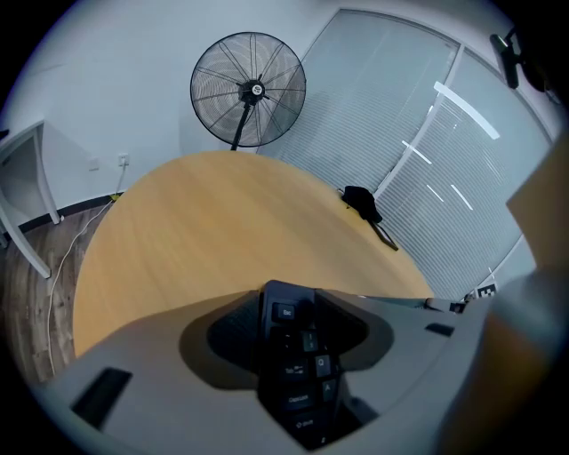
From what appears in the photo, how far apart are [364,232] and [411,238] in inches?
23.79

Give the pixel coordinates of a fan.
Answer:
[248,90]

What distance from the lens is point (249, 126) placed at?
2.621ft

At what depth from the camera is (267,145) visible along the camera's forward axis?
1.08 meters

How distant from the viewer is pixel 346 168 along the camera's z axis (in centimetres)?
80.7

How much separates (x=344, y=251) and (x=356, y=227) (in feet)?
0.61

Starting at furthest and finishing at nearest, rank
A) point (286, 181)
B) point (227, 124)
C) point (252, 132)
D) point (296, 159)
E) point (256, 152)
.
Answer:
point (256, 152) > point (296, 159) > point (252, 132) > point (227, 124) > point (286, 181)

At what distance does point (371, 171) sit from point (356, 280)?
2.664 ft

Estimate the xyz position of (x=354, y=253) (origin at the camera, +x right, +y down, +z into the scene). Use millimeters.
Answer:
(141, 53, 257)

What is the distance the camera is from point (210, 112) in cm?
59.6

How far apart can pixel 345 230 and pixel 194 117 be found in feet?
4.08

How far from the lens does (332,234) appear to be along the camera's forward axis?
27.5 cm

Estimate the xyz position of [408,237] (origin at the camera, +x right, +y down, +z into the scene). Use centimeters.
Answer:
(79.0, 6.1, 68.8)

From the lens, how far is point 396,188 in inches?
26.48

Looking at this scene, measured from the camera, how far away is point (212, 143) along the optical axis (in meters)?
0.96

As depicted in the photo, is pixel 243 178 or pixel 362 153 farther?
pixel 362 153

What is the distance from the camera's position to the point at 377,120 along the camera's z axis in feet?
1.97

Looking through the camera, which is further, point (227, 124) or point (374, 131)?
point (227, 124)
